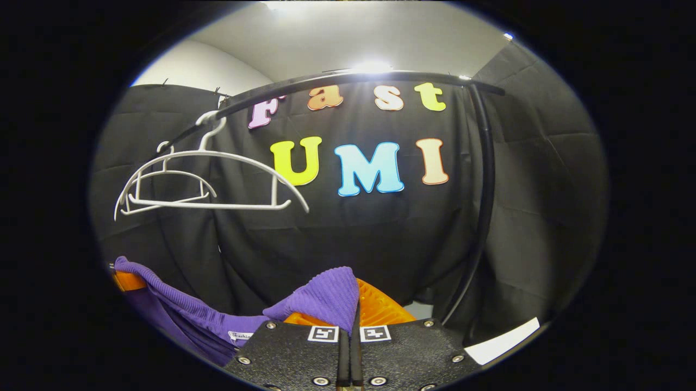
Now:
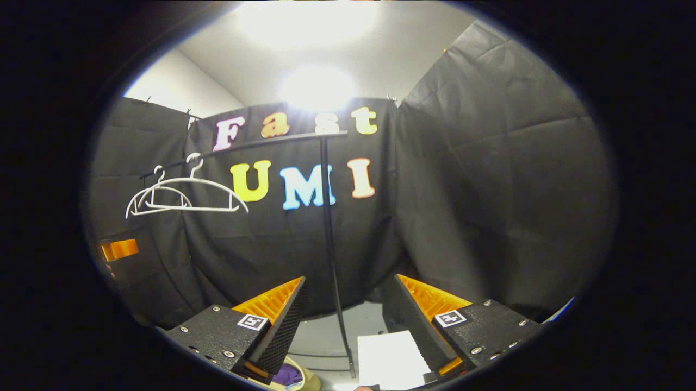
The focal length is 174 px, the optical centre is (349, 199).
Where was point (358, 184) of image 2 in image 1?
[429, 169]
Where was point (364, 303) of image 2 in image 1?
[413, 304]
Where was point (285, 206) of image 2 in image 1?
[341, 192]
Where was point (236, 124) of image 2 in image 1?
[275, 97]
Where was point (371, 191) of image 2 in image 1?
[444, 177]
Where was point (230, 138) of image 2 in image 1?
[269, 112]
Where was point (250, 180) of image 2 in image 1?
[295, 160]
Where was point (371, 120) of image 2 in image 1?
[438, 97]
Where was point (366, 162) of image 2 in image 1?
[438, 142]
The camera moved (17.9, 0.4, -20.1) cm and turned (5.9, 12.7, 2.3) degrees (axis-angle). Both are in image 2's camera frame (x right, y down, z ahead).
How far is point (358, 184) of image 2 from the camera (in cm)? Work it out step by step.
Same point in image 1: (429, 169)
Lens distortion: too large to triangulate
Depth by eye ~ 121.9 cm
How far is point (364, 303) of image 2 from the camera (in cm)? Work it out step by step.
Same point in image 1: (413, 304)
Lens distortion: too large to triangulate
Depth by eye ~ 119.8 cm
